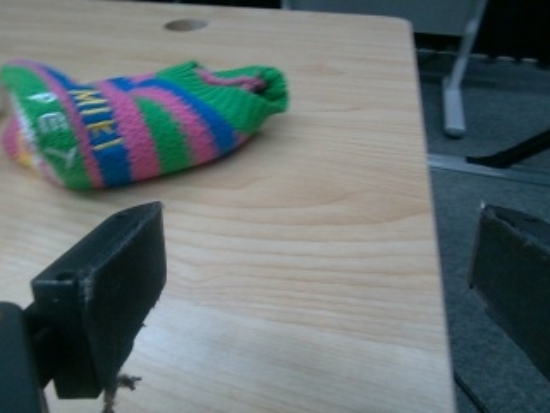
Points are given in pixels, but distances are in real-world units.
The point at [40, 258] and the point at [488, 133] are 1499 millimeters apart.
The distance between the lens and the point at [403, 95] is 299 millimeters.
Of the point at [234, 381] and the point at [227, 198], the camera is farther from the point at [227, 198].
The z-distance from the camera to the point at [40, 258] is 175 millimeters.
The point at [488, 133] sits 1346 millimeters from the camera.
Measured from the camera, the point at [380, 116] sits behind the point at [239, 386] by 142 millimeters.
Measured point to point, the point at [227, 198] and the point at [403, 95] are 181 millimeters apart.
